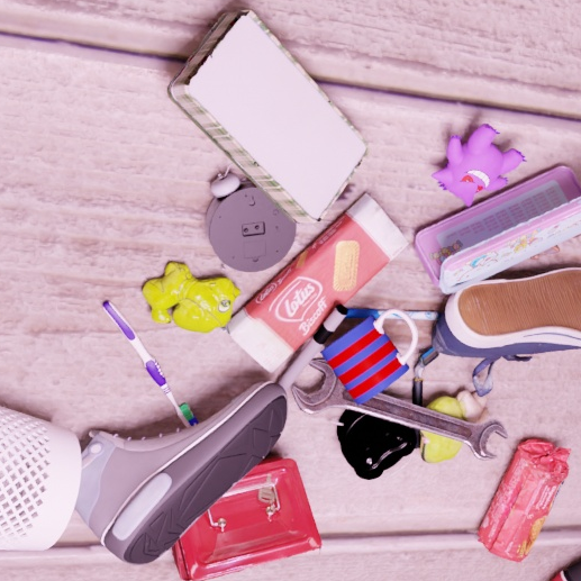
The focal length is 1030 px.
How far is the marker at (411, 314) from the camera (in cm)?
122.8
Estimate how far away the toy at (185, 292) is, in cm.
112.2
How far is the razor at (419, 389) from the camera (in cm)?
129.2
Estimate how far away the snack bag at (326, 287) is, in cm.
116.4
